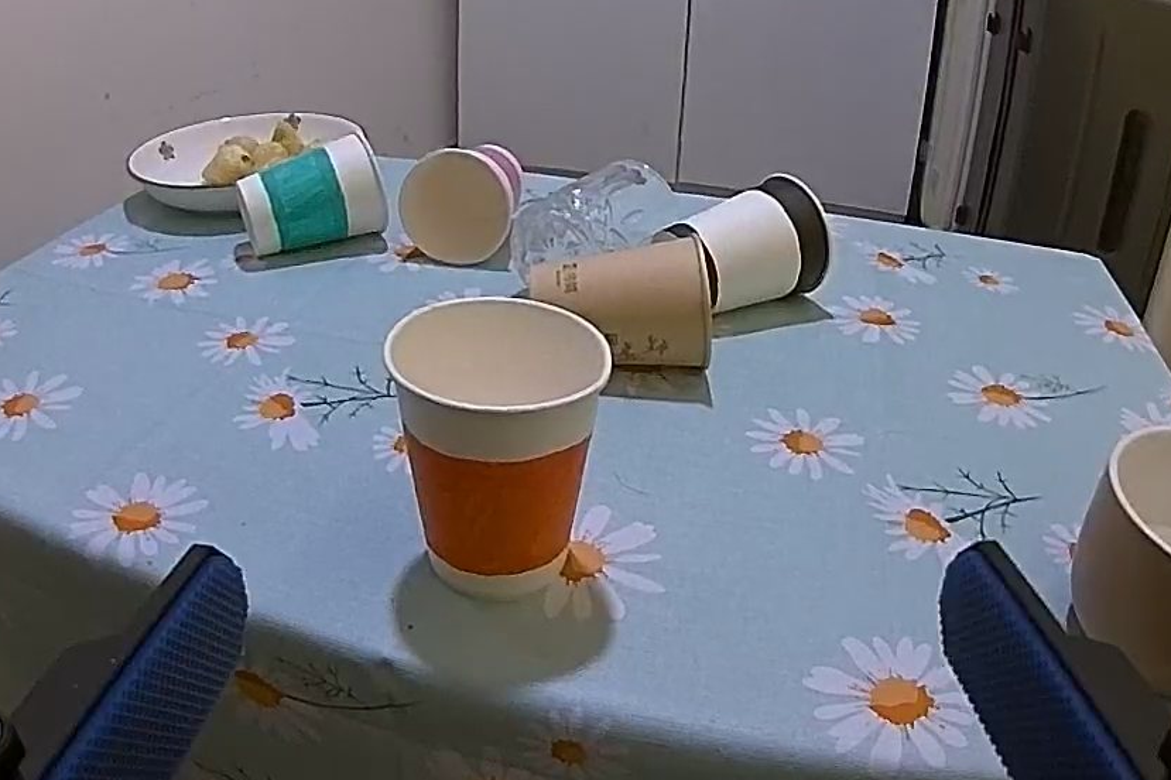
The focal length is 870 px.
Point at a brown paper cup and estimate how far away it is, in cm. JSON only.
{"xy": [644, 303], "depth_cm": 42.1}
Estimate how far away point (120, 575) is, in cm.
29.9
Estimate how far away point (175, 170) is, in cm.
68.7
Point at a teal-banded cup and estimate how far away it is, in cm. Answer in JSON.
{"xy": [310, 197], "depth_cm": 54.6}
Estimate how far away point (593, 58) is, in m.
1.771
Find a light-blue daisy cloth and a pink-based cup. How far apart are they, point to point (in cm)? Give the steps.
Light-blue daisy cloth: at (882, 454), depth ≈ 39.2 cm
Pink-based cup: at (458, 204), depth ≈ 54.9 cm
Difference in the image plane ≈ 26.1 cm
Depth difference = 54.9 - 39.2 = 15.7 cm
Straight-line distance = √(difference in the image plane² + depth difference²) = √(26.1² + 15.7²) = 30.5 cm
